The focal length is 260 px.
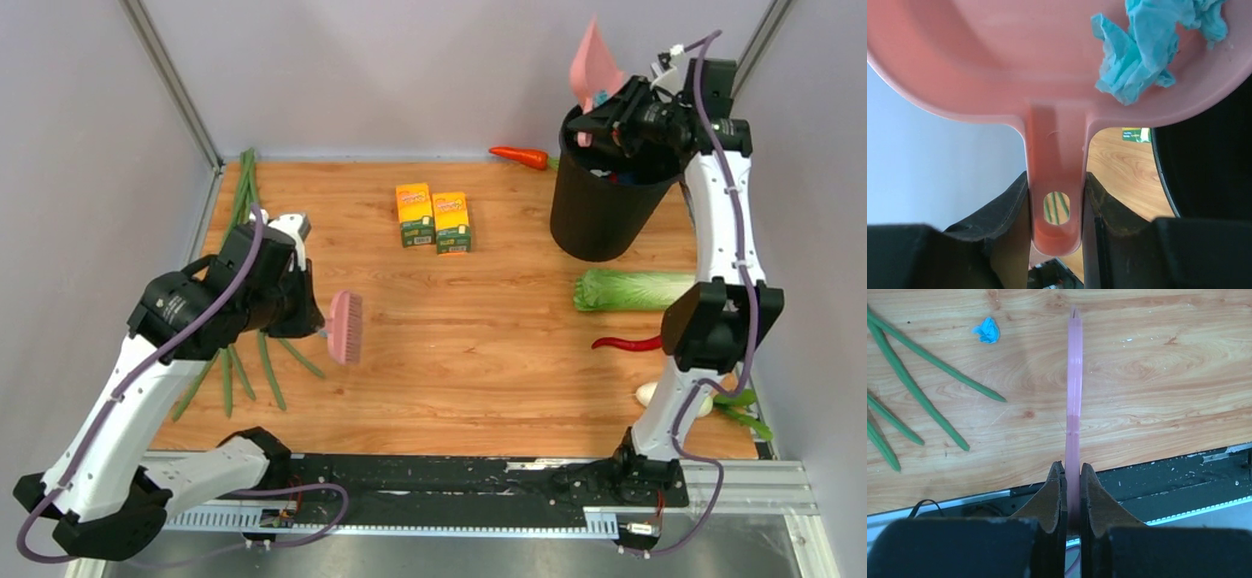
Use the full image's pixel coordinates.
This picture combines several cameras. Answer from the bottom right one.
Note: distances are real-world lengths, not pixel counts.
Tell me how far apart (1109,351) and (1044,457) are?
7.82 inches

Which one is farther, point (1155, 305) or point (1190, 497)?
point (1190, 497)

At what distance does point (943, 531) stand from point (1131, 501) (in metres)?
0.471

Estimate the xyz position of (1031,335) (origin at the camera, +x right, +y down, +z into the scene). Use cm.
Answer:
(-4.0, -14.3, 38.6)

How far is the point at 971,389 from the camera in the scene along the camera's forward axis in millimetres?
390

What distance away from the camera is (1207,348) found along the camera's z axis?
0.431m

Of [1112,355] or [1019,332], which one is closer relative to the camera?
[1019,332]

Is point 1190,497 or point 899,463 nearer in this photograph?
point 899,463

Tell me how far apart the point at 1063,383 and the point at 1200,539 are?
388 mm

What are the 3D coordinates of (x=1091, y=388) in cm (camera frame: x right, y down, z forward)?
(5.2, -7.2, 41.7)

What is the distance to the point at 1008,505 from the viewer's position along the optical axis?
431mm

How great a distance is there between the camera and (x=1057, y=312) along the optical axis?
38.4 cm

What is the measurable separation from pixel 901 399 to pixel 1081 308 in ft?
0.954

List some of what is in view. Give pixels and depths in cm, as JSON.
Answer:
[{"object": "brush", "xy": [1074, 397], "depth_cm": 16.5}]

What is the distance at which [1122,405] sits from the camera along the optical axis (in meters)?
0.431

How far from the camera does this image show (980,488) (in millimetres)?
426

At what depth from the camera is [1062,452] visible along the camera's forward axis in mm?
433

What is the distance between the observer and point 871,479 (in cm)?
39.8
